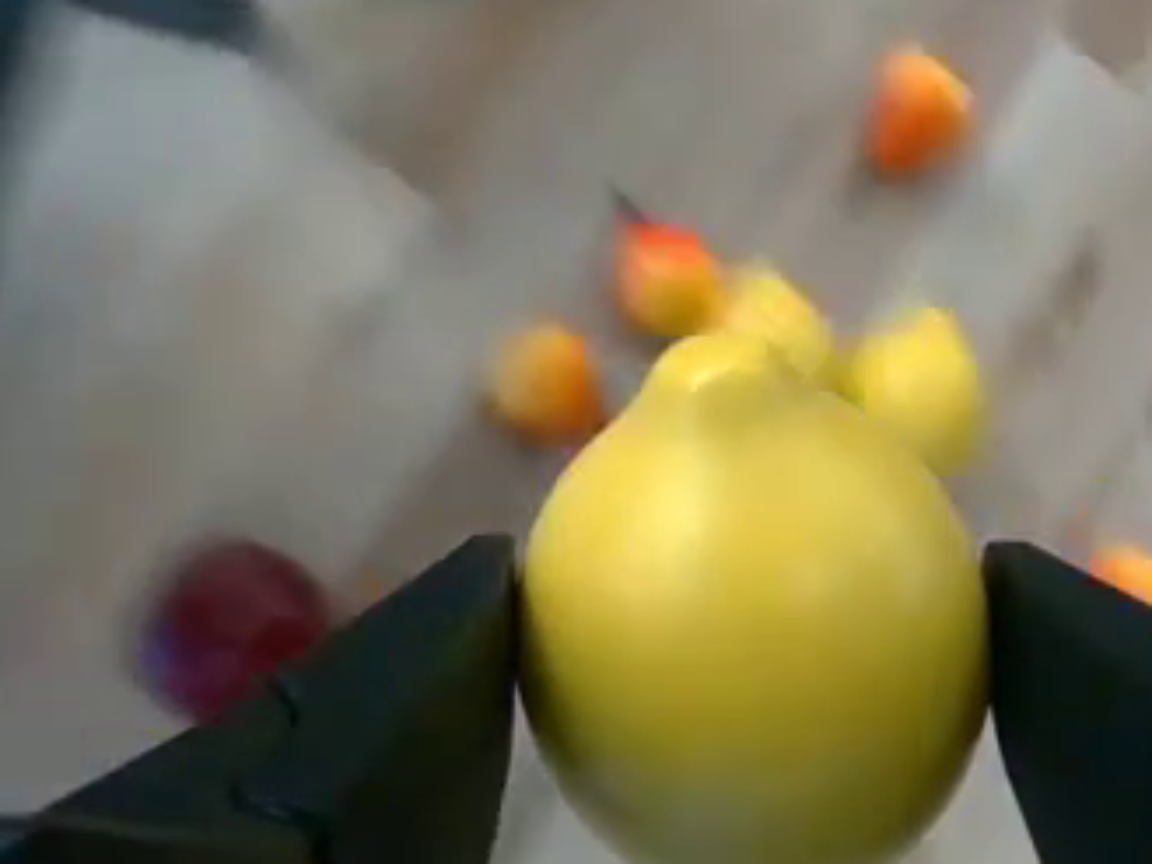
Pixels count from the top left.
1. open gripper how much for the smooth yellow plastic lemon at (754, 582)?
4.2 cm
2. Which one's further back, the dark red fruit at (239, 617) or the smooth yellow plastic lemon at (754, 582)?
the dark red fruit
